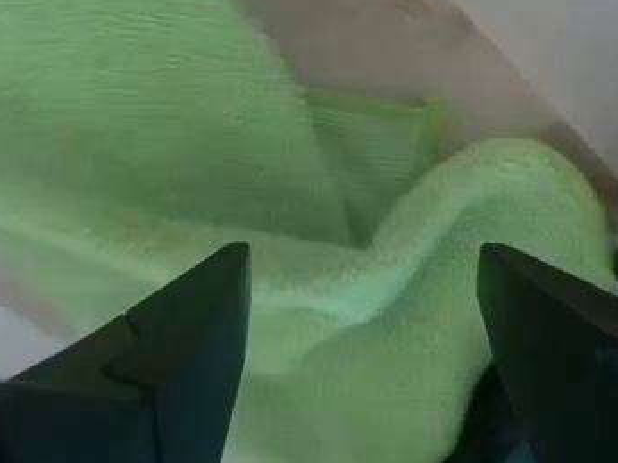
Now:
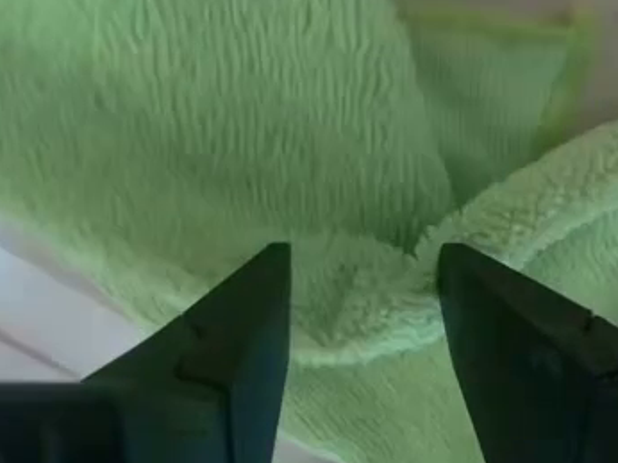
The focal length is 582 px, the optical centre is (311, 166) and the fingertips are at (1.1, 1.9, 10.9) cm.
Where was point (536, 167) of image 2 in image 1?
[416, 189]
